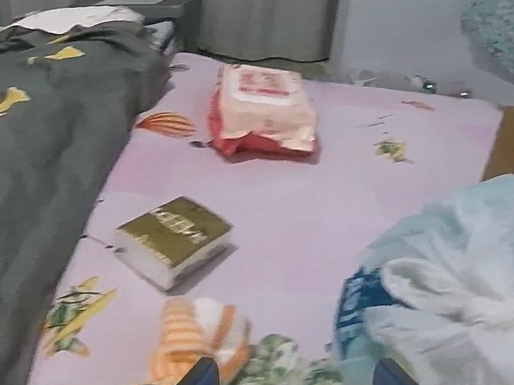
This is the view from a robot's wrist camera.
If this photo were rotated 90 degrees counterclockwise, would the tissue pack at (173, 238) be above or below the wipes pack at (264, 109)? below
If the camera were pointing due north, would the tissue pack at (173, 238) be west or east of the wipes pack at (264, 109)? west
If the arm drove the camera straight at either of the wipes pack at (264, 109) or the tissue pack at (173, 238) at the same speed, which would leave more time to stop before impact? the wipes pack
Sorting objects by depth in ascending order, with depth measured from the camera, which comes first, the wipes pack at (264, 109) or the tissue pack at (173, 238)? the tissue pack
